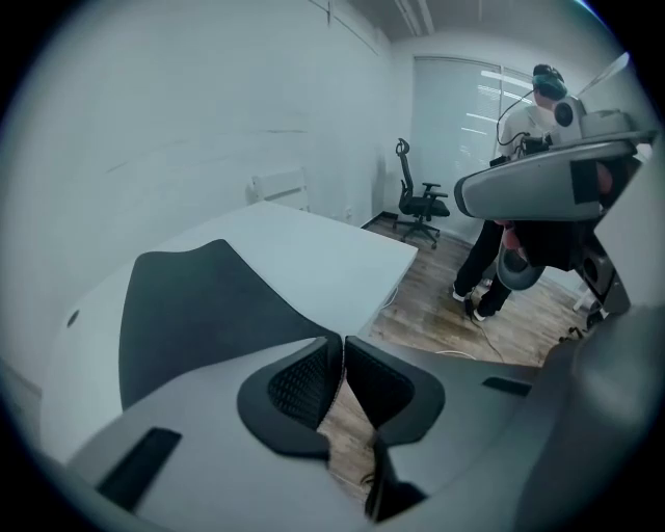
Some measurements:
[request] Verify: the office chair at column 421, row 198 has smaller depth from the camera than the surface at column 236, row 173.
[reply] no
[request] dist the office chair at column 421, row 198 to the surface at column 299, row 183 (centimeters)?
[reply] Taking depth into account, the office chair at column 421, row 198 and the surface at column 299, row 183 are 155.9 cm apart.
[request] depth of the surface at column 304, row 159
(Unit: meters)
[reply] The camera sees the surface at column 304, row 159 at a depth of 0.864 m.
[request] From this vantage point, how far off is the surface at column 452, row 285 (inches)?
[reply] Measured from the camera, the surface at column 452, row 285 is 47.3 in away.
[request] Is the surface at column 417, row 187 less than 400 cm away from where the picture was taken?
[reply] yes
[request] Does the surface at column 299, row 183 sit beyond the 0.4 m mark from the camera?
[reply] yes
